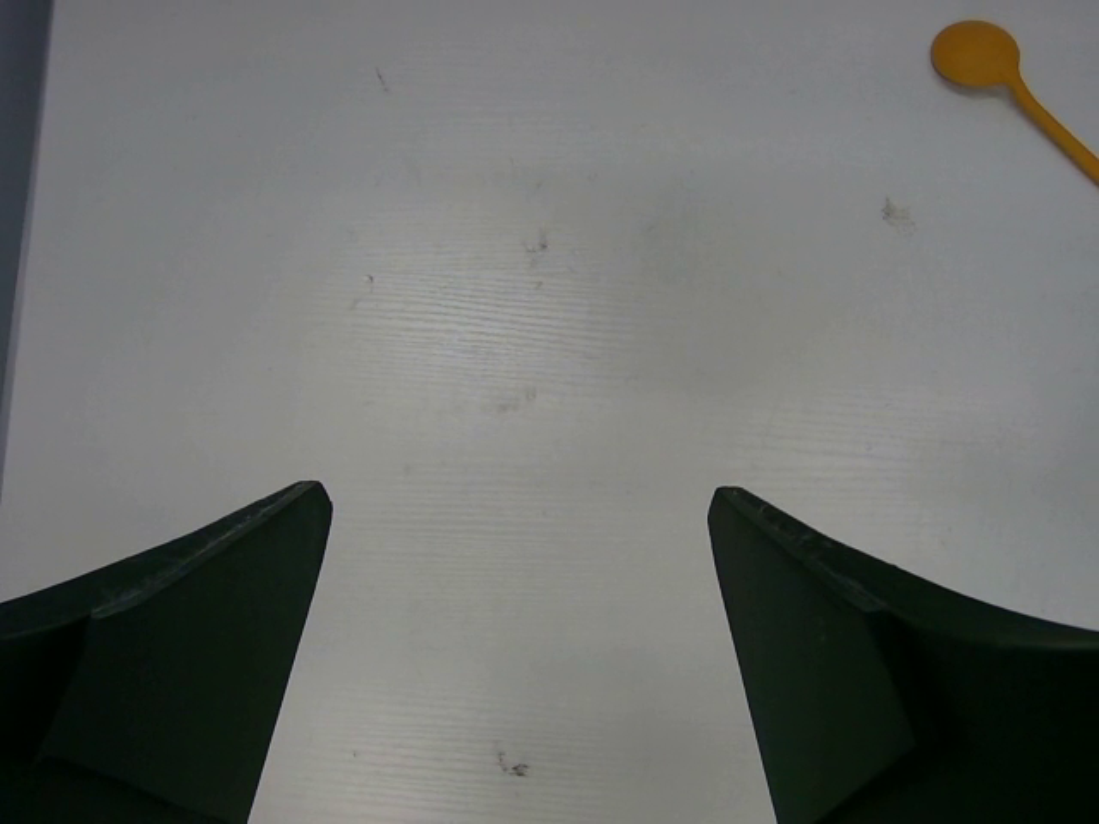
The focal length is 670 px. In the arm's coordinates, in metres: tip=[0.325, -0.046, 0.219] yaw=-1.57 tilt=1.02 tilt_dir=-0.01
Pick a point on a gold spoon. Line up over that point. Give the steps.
Gold spoon: at (974, 52)
Spot straight below the gripper: (528, 509)
Error right in the picture ≈ 0.243 m
Error up in the picture ≈ 0.248 m
Picture right, in the arm's axes = (cos(yaw), sin(yaw)) = (cos(-1.57), sin(-1.57)) = (0.001, -1.000)
Picture up, in the arm's axes = (-sin(yaw), cos(yaw)) = (1.000, 0.001)
Move = error right × picture right + error up × picture up = 0.243 × (0.001, -1.000) + 0.248 × (1.000, 0.001) = (0.248, -0.243) m
New position = tip + move = (0.325, -0.046) + (0.248, -0.243) = (0.573, -0.289) m
Length of the move = √(0.248² + (-0.243)²) = 0.347 m
Already lined up (within 0.02 m)? 0.347 ≥ 0.02, so no
